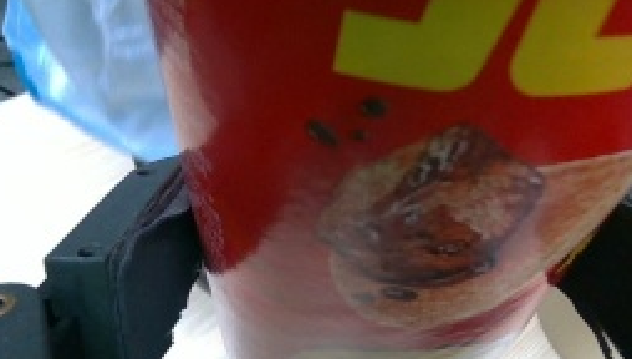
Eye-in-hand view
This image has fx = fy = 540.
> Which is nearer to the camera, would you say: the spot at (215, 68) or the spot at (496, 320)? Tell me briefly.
The spot at (215, 68), by the look of it.
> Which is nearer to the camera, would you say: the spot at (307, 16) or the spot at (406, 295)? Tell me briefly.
The spot at (307, 16), by the look of it.
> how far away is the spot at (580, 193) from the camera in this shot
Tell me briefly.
The spot at (580, 193) sits about 0.056 meters away.
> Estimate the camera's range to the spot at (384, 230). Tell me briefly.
I'd say 0.057 meters.
